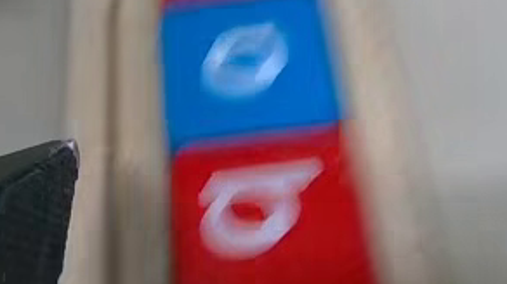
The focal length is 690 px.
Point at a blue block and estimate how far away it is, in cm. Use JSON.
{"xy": [245, 58], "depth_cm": 12.6}
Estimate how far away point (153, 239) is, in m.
0.115
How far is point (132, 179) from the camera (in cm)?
12.2
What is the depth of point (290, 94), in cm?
12.1
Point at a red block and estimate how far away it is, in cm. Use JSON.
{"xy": [268, 229], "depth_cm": 10.9}
